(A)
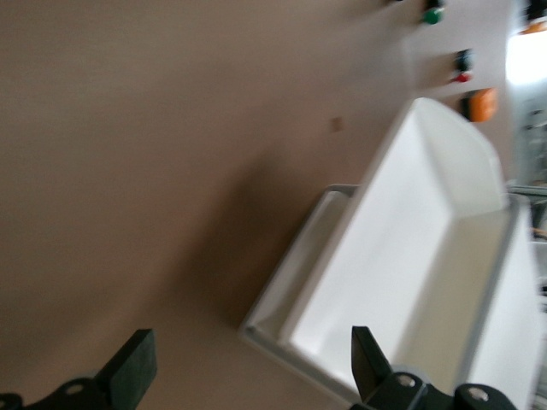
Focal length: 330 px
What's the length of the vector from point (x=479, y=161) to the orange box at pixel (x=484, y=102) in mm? 653 millimetres.
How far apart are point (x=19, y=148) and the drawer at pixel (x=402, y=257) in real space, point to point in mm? 397 millimetres.
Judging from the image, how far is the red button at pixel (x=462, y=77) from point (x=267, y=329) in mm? 822 millimetres.
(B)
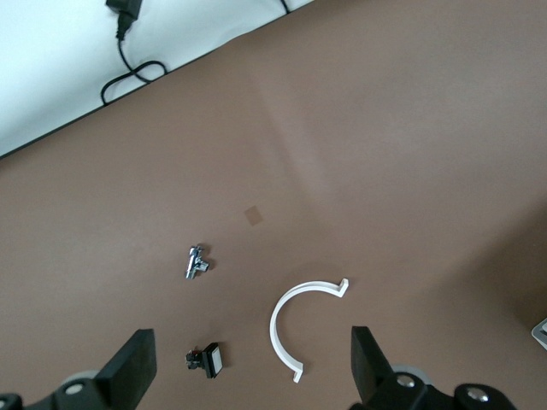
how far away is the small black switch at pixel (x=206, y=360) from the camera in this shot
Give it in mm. 571 millimetres.
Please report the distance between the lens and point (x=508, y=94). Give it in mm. 509 millimetres.
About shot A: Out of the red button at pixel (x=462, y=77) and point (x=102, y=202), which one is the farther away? The red button at pixel (x=462, y=77).
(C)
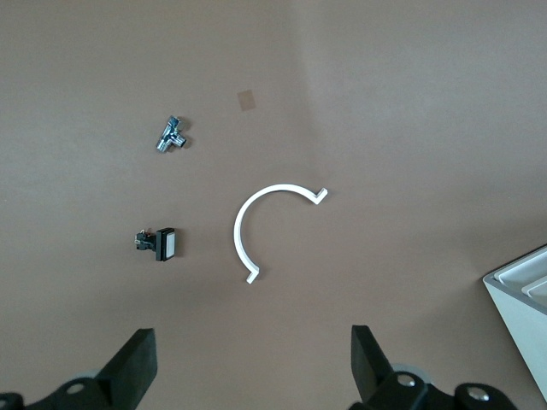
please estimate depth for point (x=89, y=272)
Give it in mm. 568 millimetres.
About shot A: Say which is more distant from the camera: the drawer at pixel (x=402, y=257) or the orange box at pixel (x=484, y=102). The orange box.
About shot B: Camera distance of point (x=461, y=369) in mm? 551 millimetres.
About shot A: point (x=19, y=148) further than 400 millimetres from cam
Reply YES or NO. NO.
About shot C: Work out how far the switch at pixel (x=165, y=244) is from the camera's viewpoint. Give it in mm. 531 millimetres.
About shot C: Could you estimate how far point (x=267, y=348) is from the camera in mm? 580 millimetres.
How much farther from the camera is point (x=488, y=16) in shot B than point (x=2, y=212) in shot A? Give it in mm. 217 millimetres.
